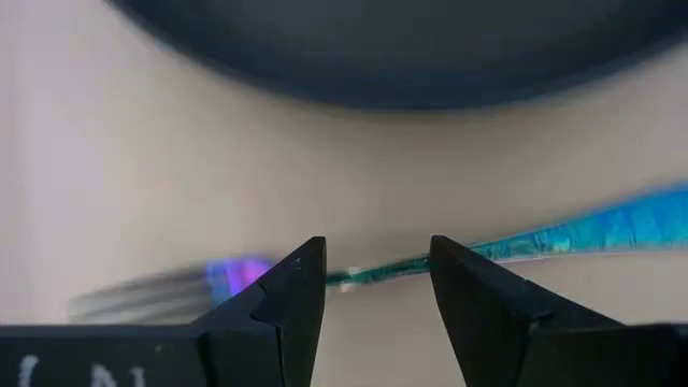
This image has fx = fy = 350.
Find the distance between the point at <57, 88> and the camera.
14cm
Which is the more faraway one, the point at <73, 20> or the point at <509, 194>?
the point at <73, 20>
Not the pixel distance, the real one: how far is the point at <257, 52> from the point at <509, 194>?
10cm
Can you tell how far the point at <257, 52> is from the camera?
12cm
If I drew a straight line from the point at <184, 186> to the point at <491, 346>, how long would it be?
11cm
